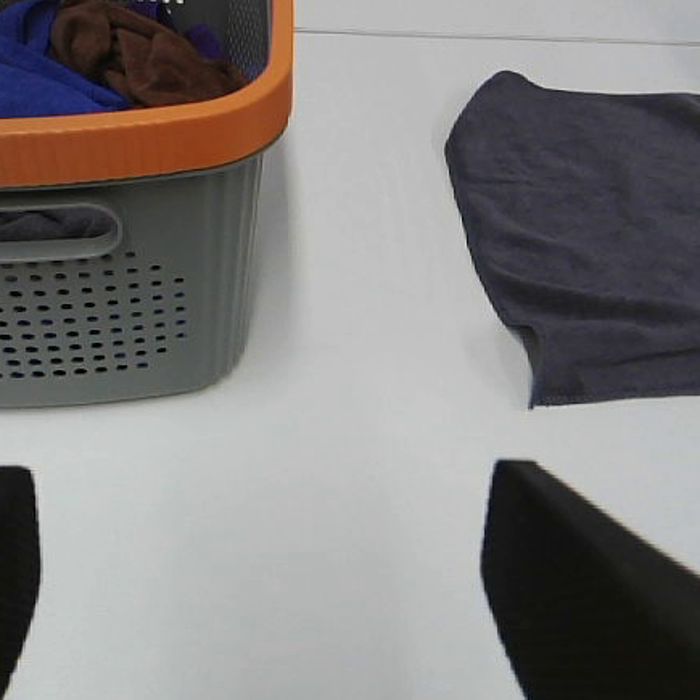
The lateral shift required before the jaws line up with the grey basket located at (29, 306) is 9.9 cm to the left.
The grey basket located at (29, 306) is at a depth of 35.6 cm.
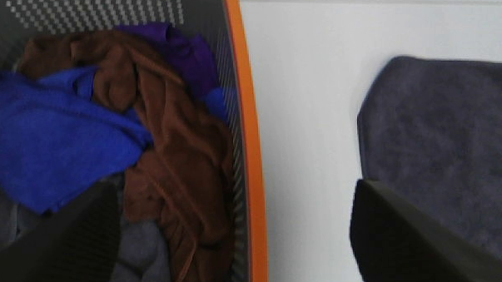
The lateral shift required before the jaws line up with the basket located at (245, 129) is 1.0 cm to the right.
The basket located at (245, 129) is at a depth of 27.5 cm.
